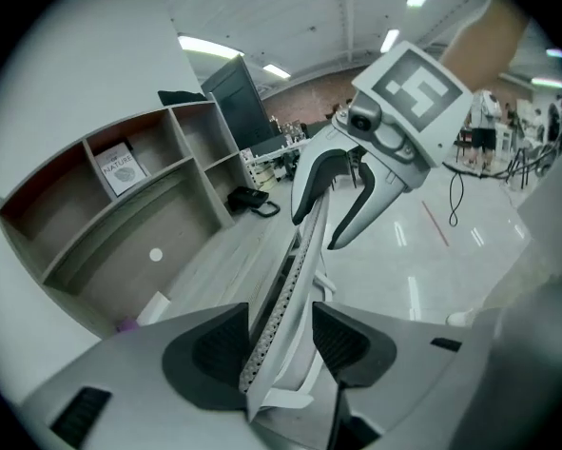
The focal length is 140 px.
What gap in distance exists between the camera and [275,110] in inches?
177.46

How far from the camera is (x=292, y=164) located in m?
3.098

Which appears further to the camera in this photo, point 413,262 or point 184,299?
point 413,262

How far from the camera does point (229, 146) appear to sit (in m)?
0.680

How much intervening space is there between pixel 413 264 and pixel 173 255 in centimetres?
146.5

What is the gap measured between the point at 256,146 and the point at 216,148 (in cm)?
231.7

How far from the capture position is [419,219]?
1.075 meters

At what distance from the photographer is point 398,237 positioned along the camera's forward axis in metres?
1.036

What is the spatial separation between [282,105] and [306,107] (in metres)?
0.869

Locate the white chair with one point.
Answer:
[308, 244]

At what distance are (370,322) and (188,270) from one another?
2.030ft

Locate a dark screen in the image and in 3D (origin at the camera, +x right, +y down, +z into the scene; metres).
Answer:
(237, 103), at (-0.338, -0.929, 0.892)

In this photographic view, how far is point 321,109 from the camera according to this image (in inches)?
156.29

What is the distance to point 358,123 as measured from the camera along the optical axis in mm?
97

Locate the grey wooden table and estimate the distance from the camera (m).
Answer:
(213,265), 0.466 m

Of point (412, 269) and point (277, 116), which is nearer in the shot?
point (412, 269)

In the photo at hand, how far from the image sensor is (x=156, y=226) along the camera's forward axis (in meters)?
0.452

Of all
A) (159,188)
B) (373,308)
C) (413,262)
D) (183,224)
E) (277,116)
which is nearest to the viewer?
(159,188)

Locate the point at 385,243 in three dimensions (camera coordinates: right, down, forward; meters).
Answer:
(0.896, 0.148, 1.053)

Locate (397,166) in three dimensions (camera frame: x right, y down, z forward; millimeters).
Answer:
(104, -54, 101)
